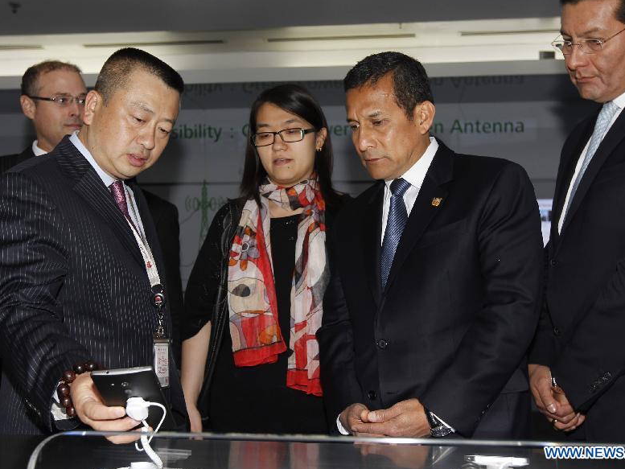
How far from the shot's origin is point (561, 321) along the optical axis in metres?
2.47

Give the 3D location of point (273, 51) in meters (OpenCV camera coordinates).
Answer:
(-0.28, -1.30, 5.62)

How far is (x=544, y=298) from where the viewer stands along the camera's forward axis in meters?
2.58

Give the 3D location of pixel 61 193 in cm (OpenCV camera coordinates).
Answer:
(-66, -11, 207)

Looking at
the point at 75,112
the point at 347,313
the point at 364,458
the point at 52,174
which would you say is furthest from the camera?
the point at 75,112

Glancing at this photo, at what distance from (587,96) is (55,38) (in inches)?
153

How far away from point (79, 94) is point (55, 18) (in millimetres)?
1148

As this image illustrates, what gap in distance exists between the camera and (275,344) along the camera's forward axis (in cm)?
313

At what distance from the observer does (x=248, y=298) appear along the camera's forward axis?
3197 mm

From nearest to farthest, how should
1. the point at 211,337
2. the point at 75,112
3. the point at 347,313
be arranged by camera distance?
the point at 347,313, the point at 211,337, the point at 75,112

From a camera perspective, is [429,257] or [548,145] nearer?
[429,257]

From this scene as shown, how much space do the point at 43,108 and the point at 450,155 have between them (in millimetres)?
2279

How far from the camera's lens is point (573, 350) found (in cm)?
230

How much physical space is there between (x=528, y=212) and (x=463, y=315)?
1.22 ft

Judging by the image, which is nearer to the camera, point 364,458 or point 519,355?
point 364,458

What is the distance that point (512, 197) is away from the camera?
2.39m

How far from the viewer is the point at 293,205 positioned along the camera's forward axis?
3290mm

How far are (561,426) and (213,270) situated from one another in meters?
1.55

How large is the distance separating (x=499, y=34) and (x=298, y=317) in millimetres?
3063

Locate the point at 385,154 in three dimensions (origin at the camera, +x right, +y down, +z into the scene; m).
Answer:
(0.23, -0.25, 2.49)

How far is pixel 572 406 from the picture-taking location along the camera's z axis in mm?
2306

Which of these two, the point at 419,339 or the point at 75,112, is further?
the point at 75,112

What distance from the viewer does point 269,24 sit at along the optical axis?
5.12 metres
